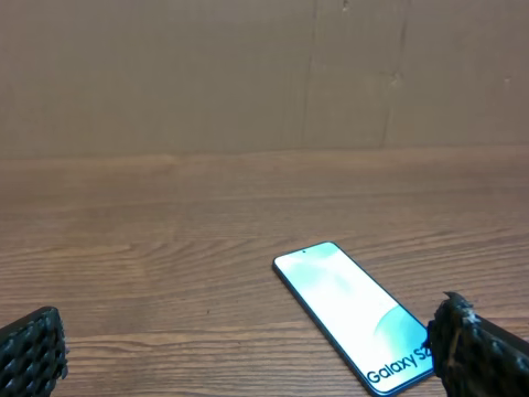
To reach the phone at x=374, y=331, the hand has to go right.
Looking down the gripper's axis, the fingertips are behind the phone at x=374, y=331 by 14.0 centimetres.
In the wrist camera image, pointing straight at the phone at x=374, y=331 requires the gripper to move down.
